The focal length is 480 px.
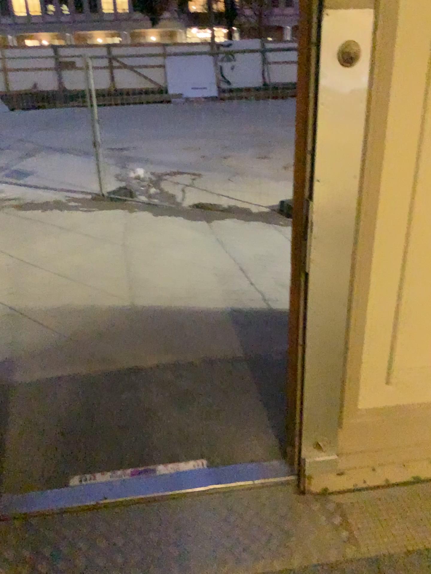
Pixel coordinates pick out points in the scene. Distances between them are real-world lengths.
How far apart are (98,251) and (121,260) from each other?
41cm

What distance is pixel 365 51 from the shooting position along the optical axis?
1.22 metres

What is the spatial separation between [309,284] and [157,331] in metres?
1.67

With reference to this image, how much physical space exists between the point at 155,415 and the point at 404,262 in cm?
132

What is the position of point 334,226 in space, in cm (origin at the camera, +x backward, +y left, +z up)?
(-140, -35, 16)

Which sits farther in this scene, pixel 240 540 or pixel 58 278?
pixel 58 278

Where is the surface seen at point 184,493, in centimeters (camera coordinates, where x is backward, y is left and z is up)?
(-179, 11, -80)

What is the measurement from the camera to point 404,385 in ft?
5.53

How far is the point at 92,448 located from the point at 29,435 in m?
0.32

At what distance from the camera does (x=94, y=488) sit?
1.80 m

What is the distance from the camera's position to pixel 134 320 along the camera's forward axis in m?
3.14

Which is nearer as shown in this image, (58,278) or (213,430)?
(213,430)

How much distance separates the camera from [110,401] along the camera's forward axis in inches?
91.0

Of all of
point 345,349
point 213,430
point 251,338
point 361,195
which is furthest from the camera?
point 251,338

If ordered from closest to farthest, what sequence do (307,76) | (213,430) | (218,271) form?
(307,76)
(213,430)
(218,271)

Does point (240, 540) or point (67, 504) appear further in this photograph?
point (67, 504)

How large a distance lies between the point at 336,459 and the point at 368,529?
0.80ft

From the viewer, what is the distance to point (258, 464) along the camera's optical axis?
6.20 feet

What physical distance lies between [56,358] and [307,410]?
162 centimetres

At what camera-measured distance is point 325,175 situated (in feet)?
4.35

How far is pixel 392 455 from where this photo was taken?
1802 millimetres

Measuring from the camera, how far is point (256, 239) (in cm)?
464

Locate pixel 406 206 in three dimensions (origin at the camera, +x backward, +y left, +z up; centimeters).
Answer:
(-141, -57, 22)
